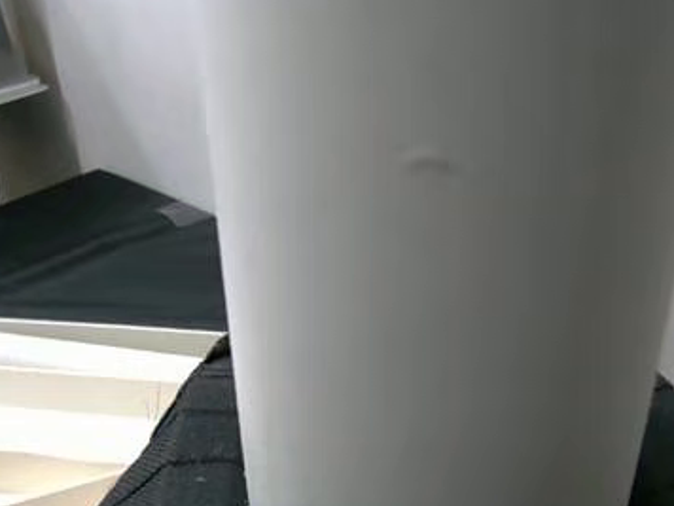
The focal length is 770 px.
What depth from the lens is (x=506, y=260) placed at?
0.054 m

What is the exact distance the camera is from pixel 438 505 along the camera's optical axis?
0.180 feet

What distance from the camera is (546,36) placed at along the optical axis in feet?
0.159

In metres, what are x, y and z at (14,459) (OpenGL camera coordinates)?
(-0.169, -0.107, -0.393)

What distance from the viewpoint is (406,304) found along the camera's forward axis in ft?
0.175

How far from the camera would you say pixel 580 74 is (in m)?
0.050

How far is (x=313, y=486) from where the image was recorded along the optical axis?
0.057 m

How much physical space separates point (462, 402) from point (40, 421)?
1.424 feet

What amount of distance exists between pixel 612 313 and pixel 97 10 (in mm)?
750

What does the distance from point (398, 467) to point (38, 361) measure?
45.8 centimetres

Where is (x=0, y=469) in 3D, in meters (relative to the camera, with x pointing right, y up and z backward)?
(-0.176, -0.113, -0.395)

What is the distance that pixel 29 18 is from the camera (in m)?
0.799

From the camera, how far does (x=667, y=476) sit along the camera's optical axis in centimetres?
6.6

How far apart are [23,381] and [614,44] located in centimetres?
46.3

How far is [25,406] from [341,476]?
1.455ft

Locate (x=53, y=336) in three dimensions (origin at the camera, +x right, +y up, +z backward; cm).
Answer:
(-18.2, -5.3, -48.6)

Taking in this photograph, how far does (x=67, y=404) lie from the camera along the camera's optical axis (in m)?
0.446

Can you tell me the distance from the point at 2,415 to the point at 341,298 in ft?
1.469
